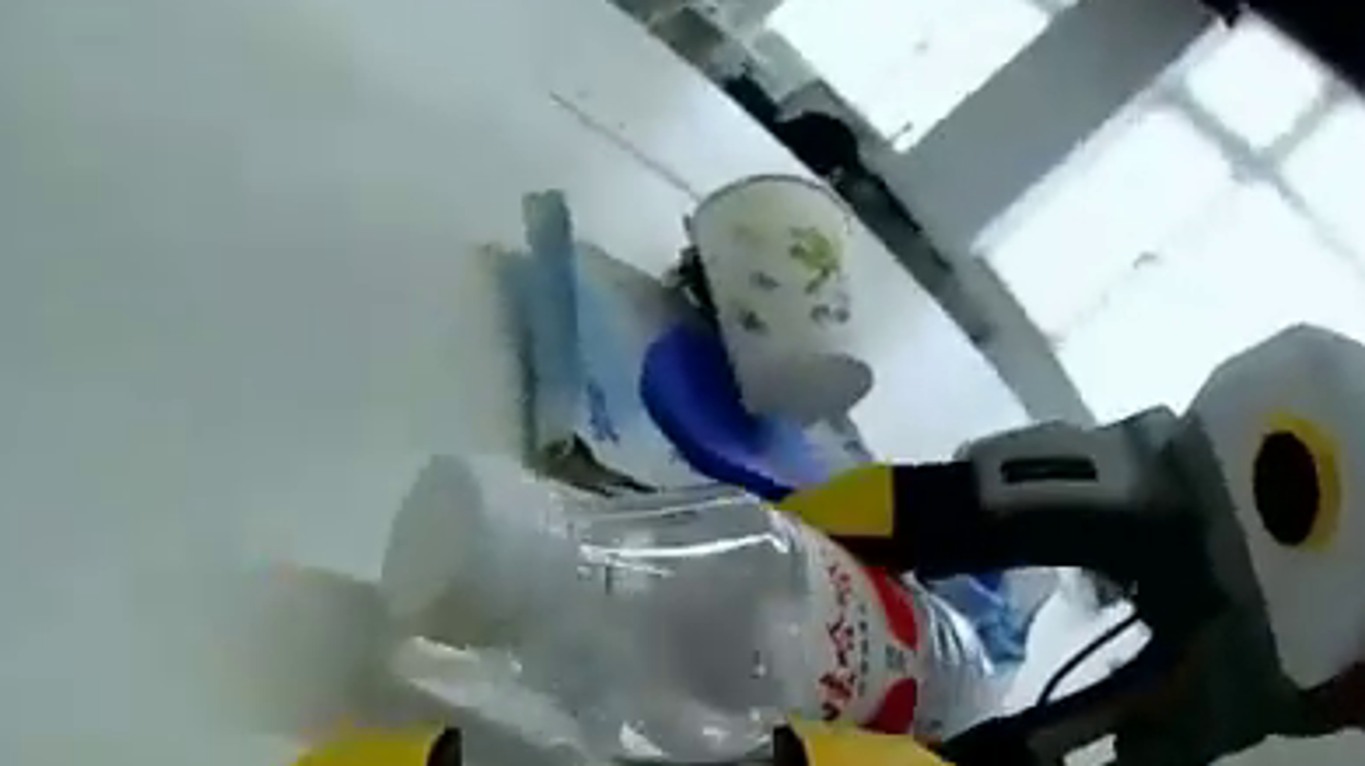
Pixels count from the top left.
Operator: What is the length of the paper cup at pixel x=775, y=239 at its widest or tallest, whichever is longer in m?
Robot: 0.098 m
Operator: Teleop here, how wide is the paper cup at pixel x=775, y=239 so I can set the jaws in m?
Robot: 0.053 m
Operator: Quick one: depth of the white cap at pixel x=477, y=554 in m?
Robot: 0.106 m
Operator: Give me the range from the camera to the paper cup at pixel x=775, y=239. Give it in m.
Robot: 0.269 m
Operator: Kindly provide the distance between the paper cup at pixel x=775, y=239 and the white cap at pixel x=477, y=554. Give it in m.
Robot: 0.205 m
